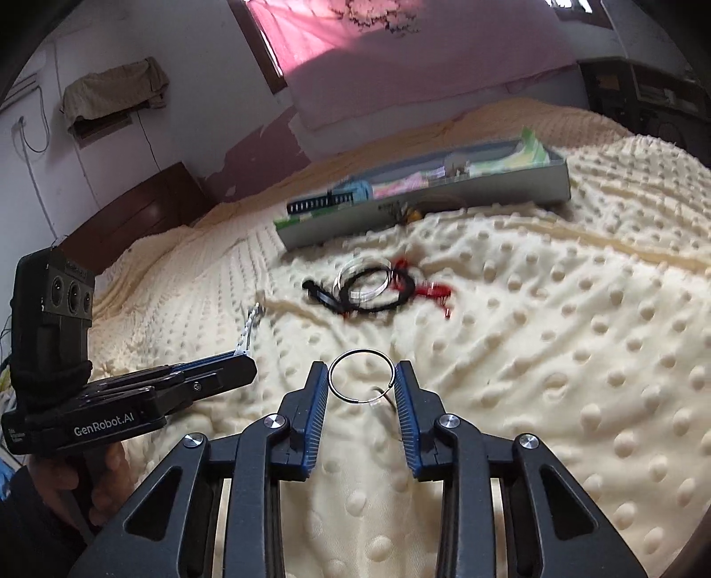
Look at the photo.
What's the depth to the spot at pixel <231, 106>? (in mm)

That's 1149 mm.

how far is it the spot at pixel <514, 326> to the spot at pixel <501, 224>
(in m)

I get 0.093 m.

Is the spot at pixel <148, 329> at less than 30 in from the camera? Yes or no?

yes

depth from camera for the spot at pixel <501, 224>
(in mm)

Approximately 180 mm.

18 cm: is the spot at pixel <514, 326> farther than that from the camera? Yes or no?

no

